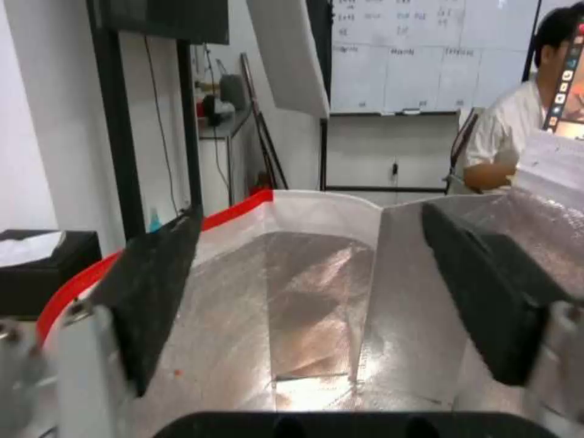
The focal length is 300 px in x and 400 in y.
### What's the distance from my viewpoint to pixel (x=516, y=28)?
7 feet

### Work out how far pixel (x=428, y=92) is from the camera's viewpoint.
8 feet

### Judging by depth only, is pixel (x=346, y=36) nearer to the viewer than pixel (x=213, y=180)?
No

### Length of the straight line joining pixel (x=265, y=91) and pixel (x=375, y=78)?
3 feet

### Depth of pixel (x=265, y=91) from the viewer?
9 feet

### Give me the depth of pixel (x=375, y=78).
8 feet

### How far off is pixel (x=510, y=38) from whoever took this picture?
7 feet

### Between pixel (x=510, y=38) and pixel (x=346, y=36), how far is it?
4 feet

